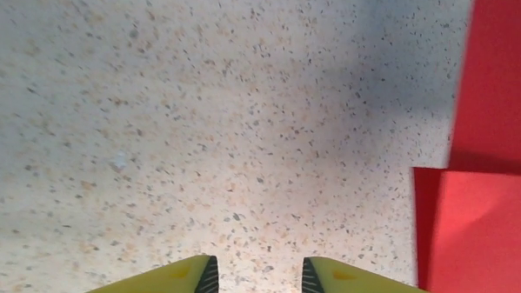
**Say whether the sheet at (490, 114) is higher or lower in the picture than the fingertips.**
Higher

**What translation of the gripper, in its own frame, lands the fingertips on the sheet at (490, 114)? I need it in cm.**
Right: 8.7 cm, then up: 2.6 cm, then forward: 5.4 cm

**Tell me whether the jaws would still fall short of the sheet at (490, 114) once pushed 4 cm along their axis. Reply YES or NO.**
YES

